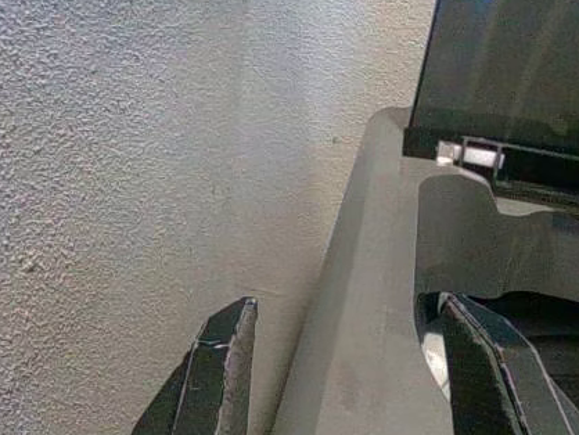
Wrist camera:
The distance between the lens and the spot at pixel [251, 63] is 561 millimeters.
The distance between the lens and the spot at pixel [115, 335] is 342 millimeters.
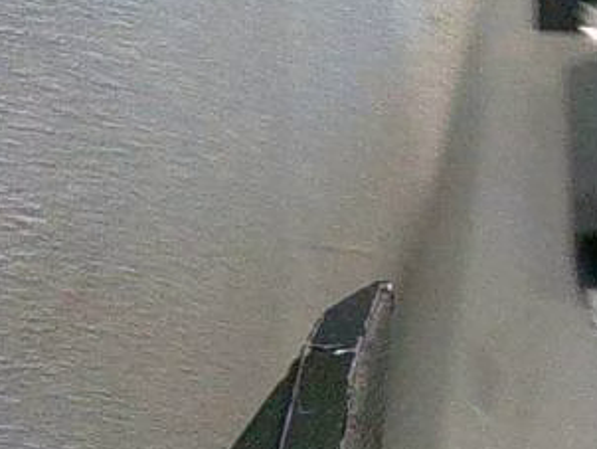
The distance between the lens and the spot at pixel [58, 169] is 278 millimeters.
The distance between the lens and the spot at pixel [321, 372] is 87 millimeters.
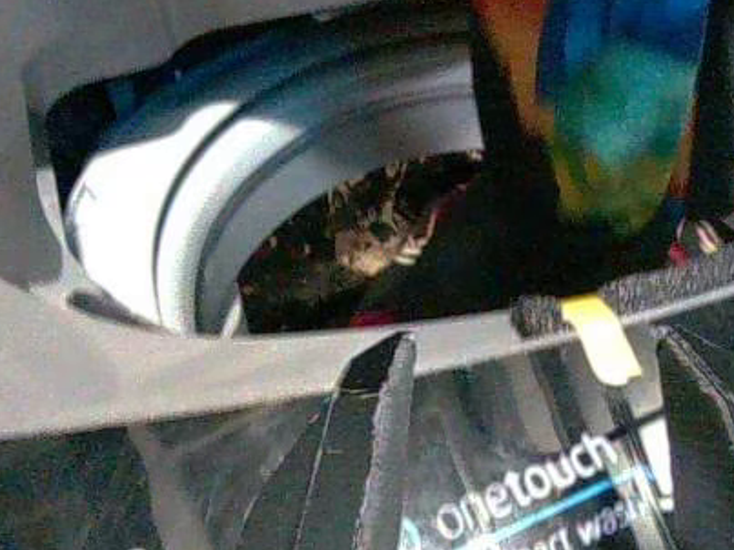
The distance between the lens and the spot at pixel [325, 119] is 466 millimeters.
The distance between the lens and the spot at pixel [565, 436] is 125 millimeters.
